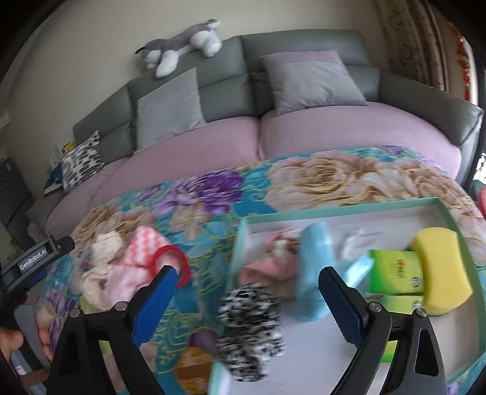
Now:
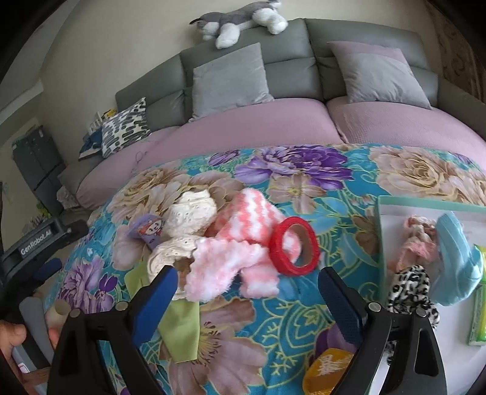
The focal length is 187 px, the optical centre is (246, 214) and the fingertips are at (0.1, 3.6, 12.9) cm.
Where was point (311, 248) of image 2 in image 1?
[183, 269]
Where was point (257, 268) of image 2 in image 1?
[143, 285]
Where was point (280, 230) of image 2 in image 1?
[155, 257]
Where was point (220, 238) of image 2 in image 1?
[121, 265]
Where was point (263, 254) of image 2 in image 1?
[145, 275]
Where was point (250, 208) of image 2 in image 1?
[139, 241]
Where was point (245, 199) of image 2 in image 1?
[136, 235]
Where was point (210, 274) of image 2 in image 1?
[113, 290]
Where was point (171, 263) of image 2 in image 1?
[97, 284]
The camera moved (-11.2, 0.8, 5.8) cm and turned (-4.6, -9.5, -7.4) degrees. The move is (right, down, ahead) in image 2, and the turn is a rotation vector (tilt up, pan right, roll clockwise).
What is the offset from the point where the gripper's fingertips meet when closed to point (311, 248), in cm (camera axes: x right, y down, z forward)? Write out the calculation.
In image 1: (183, 269)
Lens distortion: too large to triangulate
Depth by eye ≈ 17.5 cm
Right of the camera ≈ 6.4 cm
Down from the camera ≈ 3.4 cm
From the fingertips = (right, down, depth) − fingertips = (6.4, 3.4, 17.5) − (0.1, 3.6, 12.9) = (6.3, -0.2, 4.6) cm
Between the fingers? no
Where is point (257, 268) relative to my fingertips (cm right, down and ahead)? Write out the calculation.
In image 1: (143, 285)
Lens distortion: too large to triangulate
Depth by eye ≈ 16.5 cm
Right of the camera = (x − centre x) × depth / focal length = (257 − 246) × 16.5 / 187 = 1.0 cm
Down from the camera = (y − centre y) × depth / focal length = (268 − 214) × 16.5 / 187 = 4.8 cm
From the fingertips = (right, down, depth) − fingertips = (1.0, 4.8, 16.5) − (0.1, 3.6, 12.9) = (0.9, 1.2, 3.6) cm
Between the fingers? no
